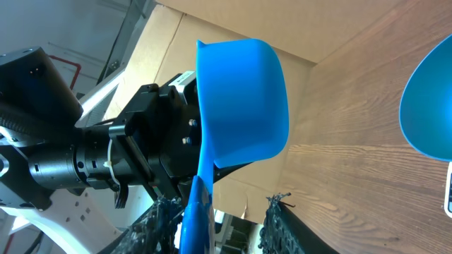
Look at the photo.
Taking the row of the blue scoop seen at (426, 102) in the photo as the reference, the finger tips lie below it.
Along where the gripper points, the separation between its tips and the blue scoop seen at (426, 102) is 23.8 centimeters.
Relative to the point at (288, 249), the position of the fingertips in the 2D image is higher.
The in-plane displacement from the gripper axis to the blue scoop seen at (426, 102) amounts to 28.6 centimeters right and 3.3 centimeters down.
